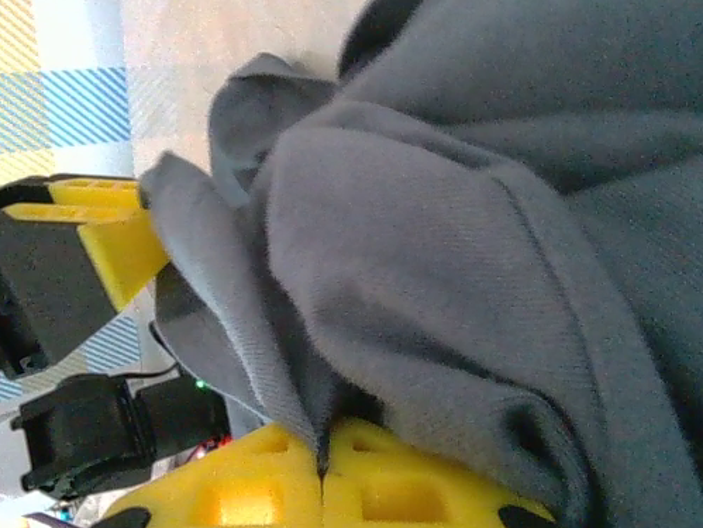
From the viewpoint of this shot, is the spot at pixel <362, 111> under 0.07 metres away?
no
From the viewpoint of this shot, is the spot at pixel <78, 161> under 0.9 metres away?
yes
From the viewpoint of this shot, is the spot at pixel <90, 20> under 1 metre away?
yes
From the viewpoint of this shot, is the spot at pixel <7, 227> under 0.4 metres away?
yes
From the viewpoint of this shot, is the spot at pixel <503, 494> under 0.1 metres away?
yes
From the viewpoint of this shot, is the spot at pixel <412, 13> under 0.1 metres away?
no
